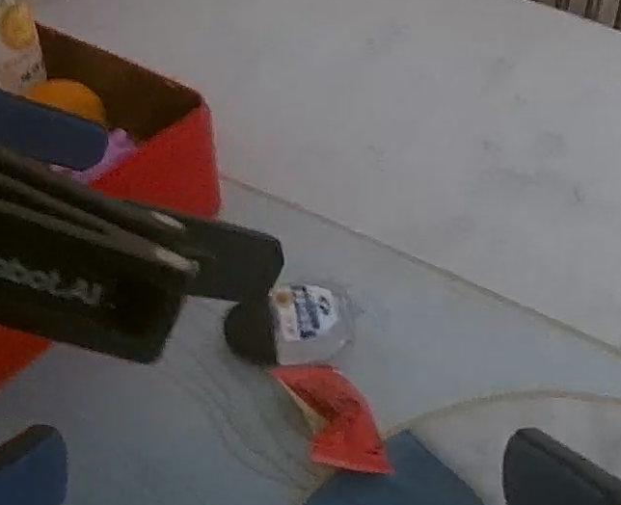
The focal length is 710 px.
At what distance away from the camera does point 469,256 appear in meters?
0.341

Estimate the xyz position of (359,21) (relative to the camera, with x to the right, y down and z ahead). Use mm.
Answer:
(36, -169, 509)

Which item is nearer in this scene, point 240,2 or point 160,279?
point 160,279

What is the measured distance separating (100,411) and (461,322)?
0.521ft

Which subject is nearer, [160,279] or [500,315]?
[160,279]

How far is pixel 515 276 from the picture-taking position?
1.084 ft

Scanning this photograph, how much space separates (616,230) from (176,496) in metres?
0.252

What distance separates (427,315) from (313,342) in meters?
0.056

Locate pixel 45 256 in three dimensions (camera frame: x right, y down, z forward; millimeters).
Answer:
(-45, 1, 118)

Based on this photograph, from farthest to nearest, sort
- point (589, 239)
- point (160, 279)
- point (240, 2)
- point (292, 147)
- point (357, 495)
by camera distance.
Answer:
point (240, 2)
point (292, 147)
point (589, 239)
point (357, 495)
point (160, 279)

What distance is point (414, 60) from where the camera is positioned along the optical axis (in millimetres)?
468

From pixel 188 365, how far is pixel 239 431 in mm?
40

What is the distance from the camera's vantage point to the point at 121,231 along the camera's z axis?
13.6 cm

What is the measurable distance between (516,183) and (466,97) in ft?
0.281

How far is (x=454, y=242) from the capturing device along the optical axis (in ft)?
1.137

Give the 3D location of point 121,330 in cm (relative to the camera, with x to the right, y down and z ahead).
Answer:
(-3.6, 1.5, 13.2)

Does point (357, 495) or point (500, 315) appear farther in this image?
point (500, 315)

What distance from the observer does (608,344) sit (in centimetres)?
30.0

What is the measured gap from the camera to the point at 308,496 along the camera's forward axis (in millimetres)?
254

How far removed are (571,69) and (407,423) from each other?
0.989ft

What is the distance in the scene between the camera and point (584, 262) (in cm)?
33.6

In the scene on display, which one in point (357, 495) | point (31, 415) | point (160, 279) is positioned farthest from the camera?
point (31, 415)

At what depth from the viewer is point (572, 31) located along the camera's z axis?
0.500 meters
